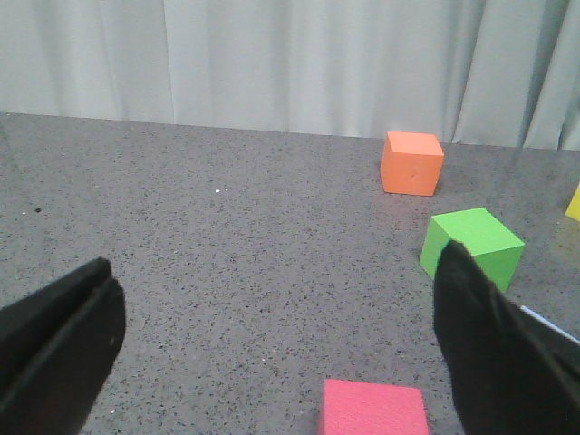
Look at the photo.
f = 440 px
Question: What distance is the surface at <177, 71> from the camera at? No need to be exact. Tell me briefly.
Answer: Roughly 26in from the viewpoint.

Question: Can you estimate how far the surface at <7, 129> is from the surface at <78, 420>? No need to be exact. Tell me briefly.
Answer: Estimated: 28in.

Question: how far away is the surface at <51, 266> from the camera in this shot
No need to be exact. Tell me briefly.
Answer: Somewhere near 17in.

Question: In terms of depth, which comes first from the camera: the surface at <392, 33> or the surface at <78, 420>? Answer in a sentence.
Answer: The nearer one is the surface at <78, 420>.

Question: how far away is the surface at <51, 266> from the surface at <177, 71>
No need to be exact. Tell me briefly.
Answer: 14in or so.

